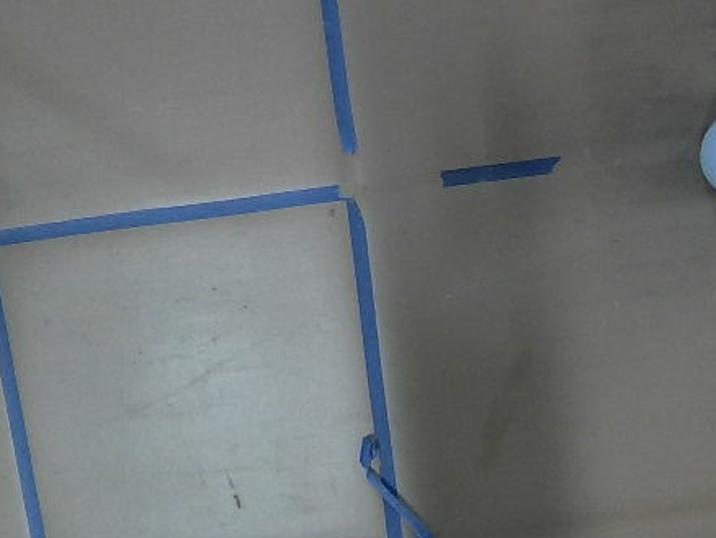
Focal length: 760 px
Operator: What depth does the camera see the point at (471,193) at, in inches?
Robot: 18.8 inches.
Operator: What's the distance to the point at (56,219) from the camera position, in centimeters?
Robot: 48.1 centimeters.
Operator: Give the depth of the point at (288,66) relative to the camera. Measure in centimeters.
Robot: 46.8 centimeters.
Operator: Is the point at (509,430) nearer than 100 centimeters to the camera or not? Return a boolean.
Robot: True
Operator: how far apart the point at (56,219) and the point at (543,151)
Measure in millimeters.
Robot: 311 millimeters.
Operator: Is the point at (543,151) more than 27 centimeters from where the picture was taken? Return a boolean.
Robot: True
